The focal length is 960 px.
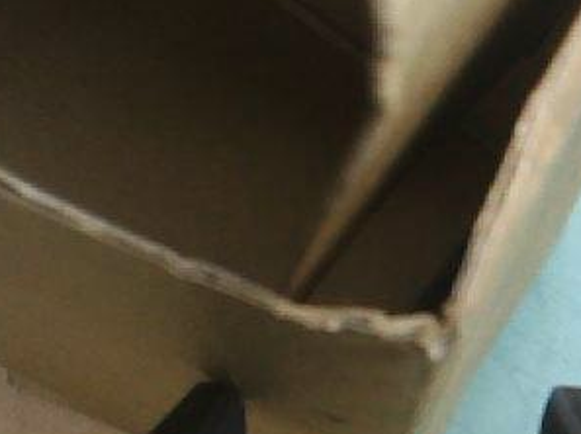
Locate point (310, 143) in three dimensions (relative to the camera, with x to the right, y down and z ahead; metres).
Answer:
(0.005, -0.020, 0.264)

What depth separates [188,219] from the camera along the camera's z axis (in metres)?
0.259

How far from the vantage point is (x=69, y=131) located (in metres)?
0.267

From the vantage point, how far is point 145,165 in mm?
264

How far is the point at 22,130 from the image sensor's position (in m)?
0.268

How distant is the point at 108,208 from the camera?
10.29 inches

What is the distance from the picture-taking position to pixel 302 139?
0.869ft

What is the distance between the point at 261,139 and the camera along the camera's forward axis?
0.869 feet

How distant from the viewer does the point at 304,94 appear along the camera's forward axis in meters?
0.268

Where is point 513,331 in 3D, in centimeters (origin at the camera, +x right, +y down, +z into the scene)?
(5.9, 3.0, 25.1)

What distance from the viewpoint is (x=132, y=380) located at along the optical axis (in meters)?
0.163

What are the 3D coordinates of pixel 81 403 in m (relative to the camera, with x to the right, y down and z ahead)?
(-0.049, 0.044, 0.234)

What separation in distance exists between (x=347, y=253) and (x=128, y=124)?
6.9cm

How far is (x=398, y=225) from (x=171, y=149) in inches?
2.54
